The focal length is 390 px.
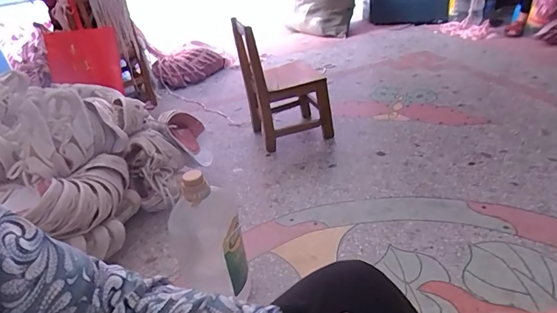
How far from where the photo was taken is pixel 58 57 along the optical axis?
1.819 m

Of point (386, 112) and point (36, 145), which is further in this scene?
point (386, 112)

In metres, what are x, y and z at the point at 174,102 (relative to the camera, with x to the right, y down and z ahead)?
(-0.564, -0.294, 2.114)

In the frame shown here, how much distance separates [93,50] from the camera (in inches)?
71.13

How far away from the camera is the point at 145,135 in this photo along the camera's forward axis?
121.5cm

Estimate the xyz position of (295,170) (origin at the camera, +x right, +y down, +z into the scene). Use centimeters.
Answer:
(5.9, 5.0, 138.2)

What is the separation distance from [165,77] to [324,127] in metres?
1.189

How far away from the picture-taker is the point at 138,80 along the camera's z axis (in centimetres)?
210.2

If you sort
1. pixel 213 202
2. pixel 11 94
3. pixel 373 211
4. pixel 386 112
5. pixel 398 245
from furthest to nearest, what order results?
pixel 386 112 > pixel 11 94 > pixel 373 211 > pixel 398 245 > pixel 213 202

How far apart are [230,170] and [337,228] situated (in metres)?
0.496

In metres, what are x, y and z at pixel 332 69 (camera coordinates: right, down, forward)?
(0.310, -0.501, 2.252)

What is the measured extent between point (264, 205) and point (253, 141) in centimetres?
43.3

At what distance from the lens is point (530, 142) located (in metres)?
1.336

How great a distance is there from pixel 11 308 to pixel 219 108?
71.53 inches

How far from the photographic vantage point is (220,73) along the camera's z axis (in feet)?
7.878

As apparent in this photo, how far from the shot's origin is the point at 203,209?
913 mm

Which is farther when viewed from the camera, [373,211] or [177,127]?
[177,127]

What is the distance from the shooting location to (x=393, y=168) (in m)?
1.296

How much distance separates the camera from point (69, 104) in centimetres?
104.8

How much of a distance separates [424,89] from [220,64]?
49.28 inches

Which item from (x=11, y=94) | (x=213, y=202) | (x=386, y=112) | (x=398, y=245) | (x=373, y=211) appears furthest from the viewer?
(x=386, y=112)

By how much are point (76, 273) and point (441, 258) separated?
3.006 feet

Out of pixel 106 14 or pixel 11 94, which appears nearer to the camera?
pixel 11 94
